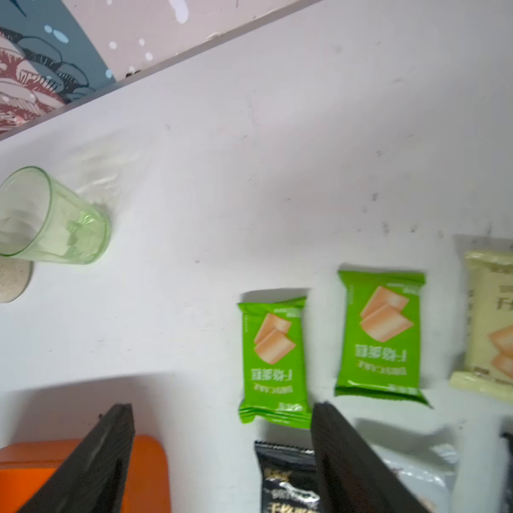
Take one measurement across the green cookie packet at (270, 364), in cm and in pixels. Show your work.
Actual size ≈ 4.2 cm
Opposite edges: (244, 366), (304, 362)
Apparent size = √((304 − 244)² + (366 − 362)²) = 60 px
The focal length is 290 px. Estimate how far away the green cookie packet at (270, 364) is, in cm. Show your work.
Depth = focal length × actual size / apparent size = 290 × 4.2 / 60 = 20.3 cm
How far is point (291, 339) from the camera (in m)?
0.202
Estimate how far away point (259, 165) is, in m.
0.258
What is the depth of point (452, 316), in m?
0.186
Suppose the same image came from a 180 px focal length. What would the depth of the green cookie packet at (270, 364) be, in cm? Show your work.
Depth = focal length × actual size / apparent size = 180 × 4.2 / 60 = 12.6 cm
